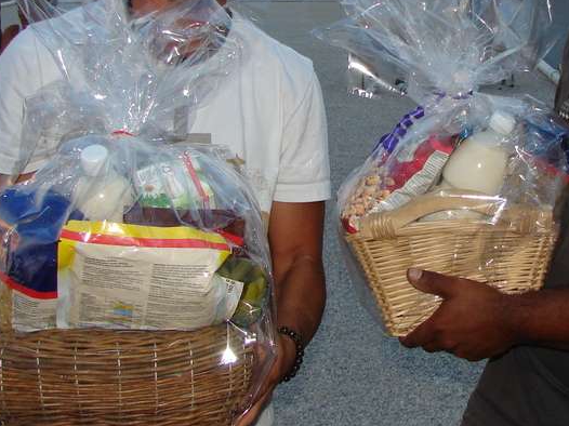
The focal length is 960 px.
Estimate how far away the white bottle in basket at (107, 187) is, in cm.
176.5
